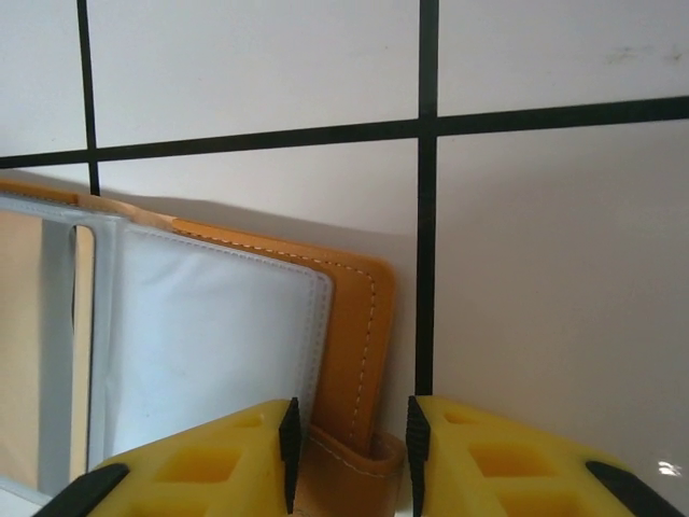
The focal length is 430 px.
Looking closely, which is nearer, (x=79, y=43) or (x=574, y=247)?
(x=574, y=247)

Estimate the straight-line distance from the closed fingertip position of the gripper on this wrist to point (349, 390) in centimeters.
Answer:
0.6

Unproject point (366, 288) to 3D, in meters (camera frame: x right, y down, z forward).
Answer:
(0.005, 0.005, 0.092)

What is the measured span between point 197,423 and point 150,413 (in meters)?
0.02

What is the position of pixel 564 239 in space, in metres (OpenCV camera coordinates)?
(0.042, -0.005, 0.081)

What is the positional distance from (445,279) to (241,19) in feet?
0.26

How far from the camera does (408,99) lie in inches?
3.52

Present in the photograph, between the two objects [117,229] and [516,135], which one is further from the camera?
[117,229]

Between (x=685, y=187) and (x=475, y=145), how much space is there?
37mm

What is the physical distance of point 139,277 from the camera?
0.365ft

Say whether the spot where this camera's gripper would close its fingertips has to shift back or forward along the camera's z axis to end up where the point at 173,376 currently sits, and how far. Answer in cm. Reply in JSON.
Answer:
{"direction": "forward", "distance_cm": 1.7}

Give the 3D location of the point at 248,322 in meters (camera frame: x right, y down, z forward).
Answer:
(-0.023, 0.014, 0.100)

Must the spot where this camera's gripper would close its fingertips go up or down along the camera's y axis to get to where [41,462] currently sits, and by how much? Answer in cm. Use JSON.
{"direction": "down", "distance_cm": 3.0}

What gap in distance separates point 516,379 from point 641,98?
0.06 m

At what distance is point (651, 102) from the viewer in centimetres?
7.4

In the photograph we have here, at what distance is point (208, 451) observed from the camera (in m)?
0.07

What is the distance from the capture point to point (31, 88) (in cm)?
13.2

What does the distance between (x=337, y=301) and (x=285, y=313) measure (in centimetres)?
1.2

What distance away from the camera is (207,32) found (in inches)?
4.18

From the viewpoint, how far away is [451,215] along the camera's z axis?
8.9 centimetres

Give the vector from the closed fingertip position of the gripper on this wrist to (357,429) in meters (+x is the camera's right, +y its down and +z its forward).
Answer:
(0.001, 0.003, 0.002)

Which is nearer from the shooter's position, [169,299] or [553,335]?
[553,335]

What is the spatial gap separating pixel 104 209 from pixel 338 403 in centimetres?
8.8

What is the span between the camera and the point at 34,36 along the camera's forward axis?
0.13 meters

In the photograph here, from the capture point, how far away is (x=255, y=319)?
0.10m
